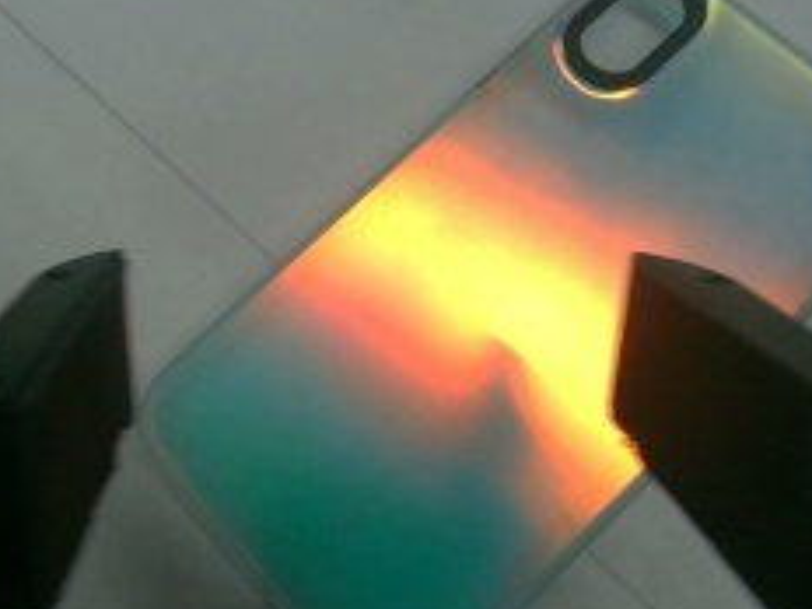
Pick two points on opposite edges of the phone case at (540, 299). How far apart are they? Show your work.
Actual span ≈ 15.5 cm
Opposite edges: (250, 579), (797, 53)
Apparent span = √((797 − 250)² + (579 − 53)²) = 759 px
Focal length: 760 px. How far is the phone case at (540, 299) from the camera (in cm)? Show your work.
Depth = focal length × actual span ÷ apparent span = 760 × 15.5 ÷ 759 = 15.5 cm
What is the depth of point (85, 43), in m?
0.170
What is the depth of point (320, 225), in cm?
15.7
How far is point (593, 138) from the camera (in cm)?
15.8
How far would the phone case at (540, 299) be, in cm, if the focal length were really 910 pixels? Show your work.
Depth = focal length × actual span ÷ apparent span = 910 × 15.5 ÷ 759 = 18.6 cm
